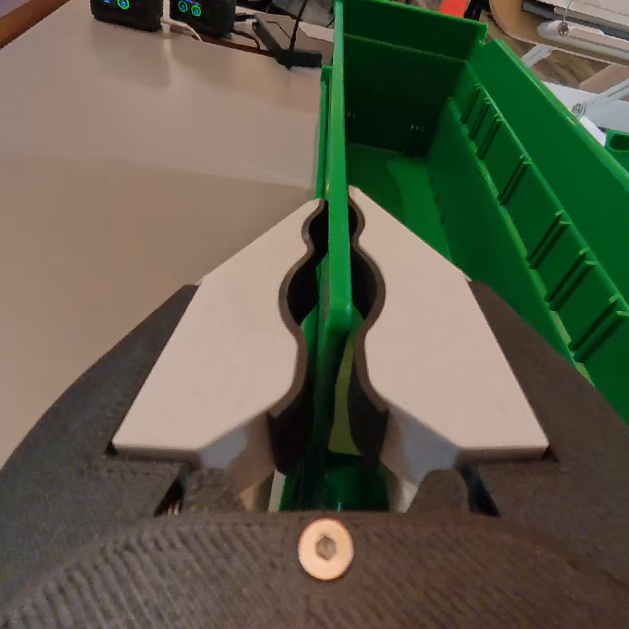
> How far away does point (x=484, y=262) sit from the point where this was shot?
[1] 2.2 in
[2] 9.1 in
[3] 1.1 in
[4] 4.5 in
2
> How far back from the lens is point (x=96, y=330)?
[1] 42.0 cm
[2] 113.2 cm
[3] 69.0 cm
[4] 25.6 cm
4
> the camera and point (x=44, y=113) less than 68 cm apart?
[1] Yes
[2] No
1
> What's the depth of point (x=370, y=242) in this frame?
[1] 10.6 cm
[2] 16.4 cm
1
